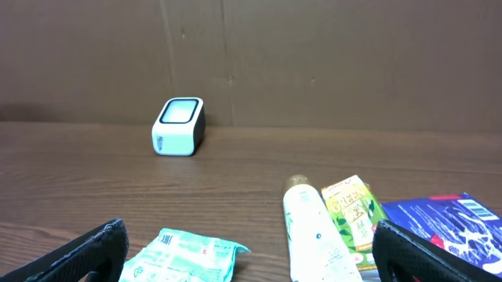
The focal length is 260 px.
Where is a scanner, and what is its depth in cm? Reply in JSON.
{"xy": [178, 128], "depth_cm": 51.3}
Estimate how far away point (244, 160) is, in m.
0.500
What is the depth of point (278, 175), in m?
0.452
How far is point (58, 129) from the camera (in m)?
0.712
